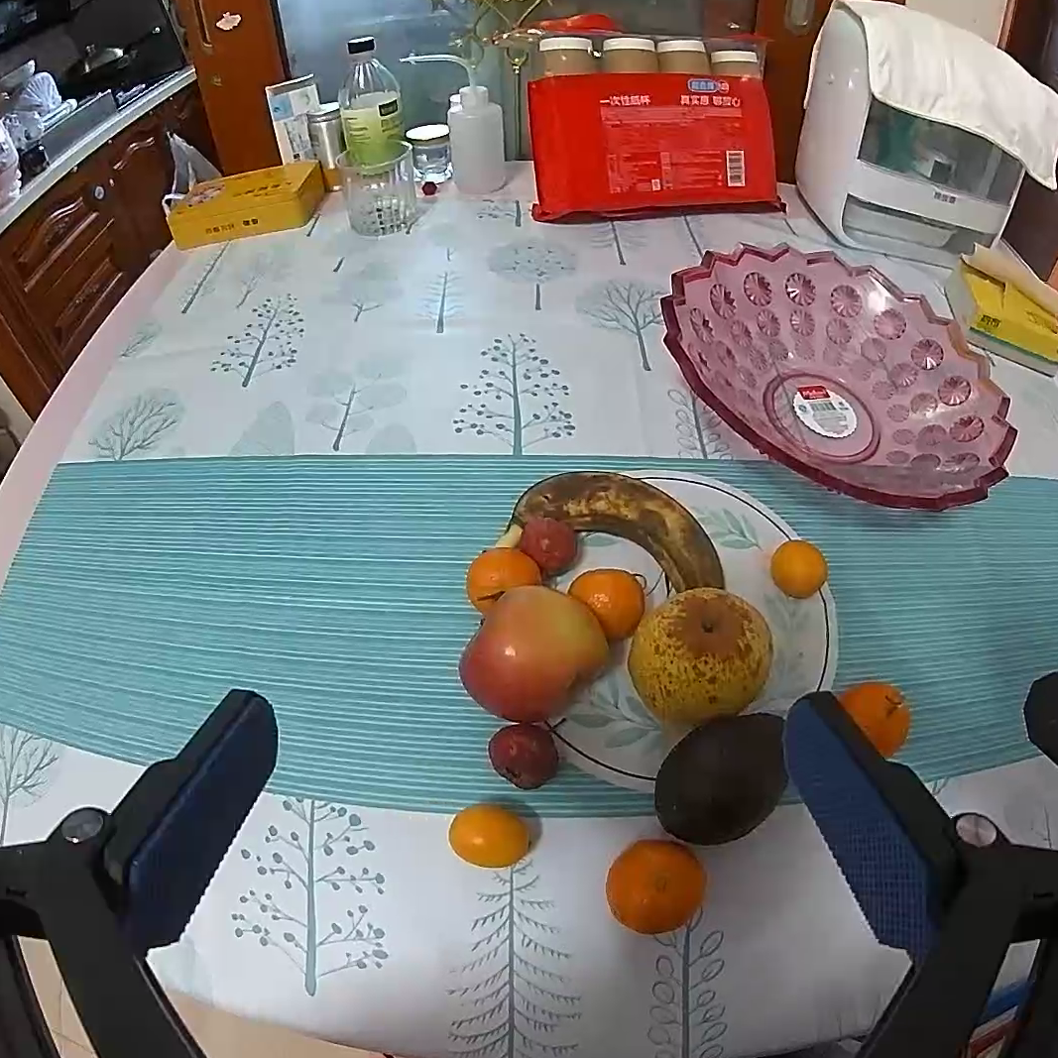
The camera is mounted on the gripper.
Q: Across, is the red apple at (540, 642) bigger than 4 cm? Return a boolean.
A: true
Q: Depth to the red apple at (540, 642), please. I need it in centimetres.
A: 26.6 cm
